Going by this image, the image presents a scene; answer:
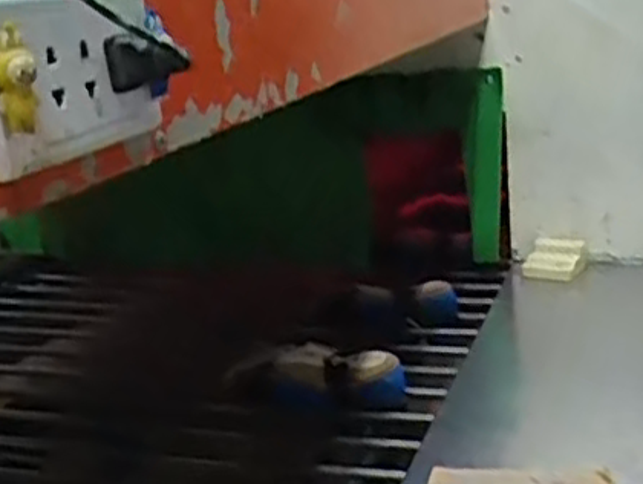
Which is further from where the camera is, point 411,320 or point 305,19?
point 411,320

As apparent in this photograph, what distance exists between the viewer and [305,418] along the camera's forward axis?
43.95 inches

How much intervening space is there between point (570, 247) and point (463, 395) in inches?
13.61

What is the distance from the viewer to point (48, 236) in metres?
1.723

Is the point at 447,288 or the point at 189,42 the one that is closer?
the point at 189,42

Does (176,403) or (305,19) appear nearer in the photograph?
(305,19)

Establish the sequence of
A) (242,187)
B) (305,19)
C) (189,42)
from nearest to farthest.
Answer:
1. (189,42)
2. (305,19)
3. (242,187)

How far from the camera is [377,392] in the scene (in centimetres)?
110.3

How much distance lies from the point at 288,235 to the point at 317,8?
91.8 centimetres

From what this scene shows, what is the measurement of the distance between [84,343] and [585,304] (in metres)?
0.765

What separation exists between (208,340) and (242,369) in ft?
0.851

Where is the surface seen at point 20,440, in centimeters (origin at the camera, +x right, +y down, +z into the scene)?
(-36.2, 24.0, 113.5)

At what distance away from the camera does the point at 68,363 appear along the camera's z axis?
139.3cm

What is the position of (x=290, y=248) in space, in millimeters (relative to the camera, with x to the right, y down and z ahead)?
(-54, 12, 1606)

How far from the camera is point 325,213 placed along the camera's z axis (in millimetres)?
1602

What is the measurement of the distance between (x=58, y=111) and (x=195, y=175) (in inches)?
42.25

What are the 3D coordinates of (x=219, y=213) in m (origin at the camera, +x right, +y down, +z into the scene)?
(-0.161, -0.045, 1.492)

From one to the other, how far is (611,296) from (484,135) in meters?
0.320

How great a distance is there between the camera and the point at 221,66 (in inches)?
21.60

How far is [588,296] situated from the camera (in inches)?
53.13

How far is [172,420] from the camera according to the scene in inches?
46.04

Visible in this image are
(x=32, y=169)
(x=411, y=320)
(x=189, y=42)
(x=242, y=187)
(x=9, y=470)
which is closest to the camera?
(x=32, y=169)

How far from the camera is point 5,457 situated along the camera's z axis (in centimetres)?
110.2
